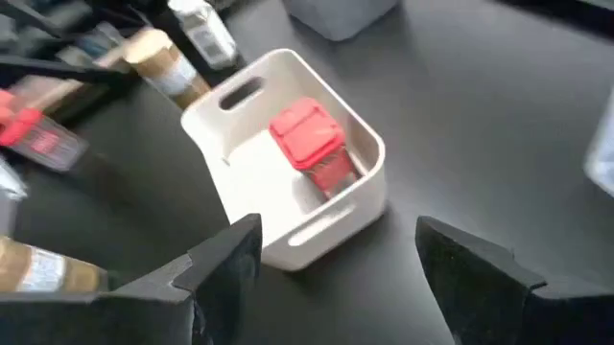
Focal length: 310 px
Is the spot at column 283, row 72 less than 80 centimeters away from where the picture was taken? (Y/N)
Y
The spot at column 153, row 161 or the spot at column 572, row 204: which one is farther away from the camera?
the spot at column 153, row 161
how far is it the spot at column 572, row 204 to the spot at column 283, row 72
28.7 centimeters
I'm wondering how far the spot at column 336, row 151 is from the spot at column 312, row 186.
8.7 centimeters
